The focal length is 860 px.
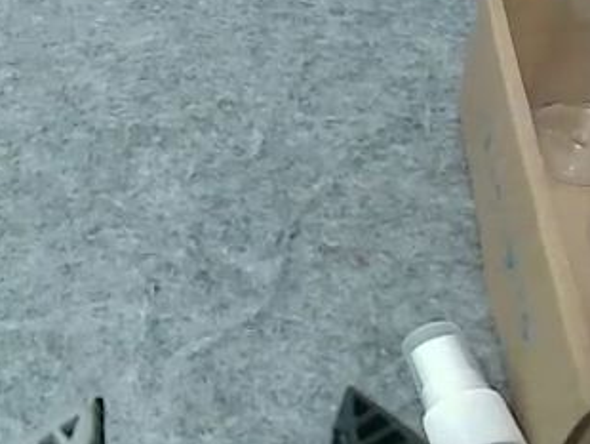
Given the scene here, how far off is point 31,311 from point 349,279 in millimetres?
102

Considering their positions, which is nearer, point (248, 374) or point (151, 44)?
point (248, 374)

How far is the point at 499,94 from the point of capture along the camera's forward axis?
26.6 cm

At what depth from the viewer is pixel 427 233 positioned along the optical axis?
290 millimetres

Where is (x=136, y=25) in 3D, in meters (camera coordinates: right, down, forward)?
(-0.067, -0.082, 0.363)

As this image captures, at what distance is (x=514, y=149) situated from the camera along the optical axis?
0.248 metres

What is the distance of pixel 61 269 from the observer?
0.908 ft

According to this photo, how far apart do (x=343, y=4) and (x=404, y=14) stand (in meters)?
0.026

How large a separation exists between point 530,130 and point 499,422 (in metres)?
0.080

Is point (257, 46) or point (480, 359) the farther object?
point (257, 46)

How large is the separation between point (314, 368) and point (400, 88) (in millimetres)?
130

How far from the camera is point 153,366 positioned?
0.830 ft

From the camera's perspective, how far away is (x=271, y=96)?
33.5cm

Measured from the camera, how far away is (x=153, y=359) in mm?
255

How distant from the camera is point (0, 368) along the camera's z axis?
251 mm

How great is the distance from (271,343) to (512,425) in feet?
0.240

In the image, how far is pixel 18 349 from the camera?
0.256 metres

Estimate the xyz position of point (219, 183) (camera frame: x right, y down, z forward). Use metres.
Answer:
(-0.027, -0.013, 0.303)

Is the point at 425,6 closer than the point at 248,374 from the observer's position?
No

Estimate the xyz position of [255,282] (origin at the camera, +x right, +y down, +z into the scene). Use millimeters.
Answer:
(-12, 20, 275)
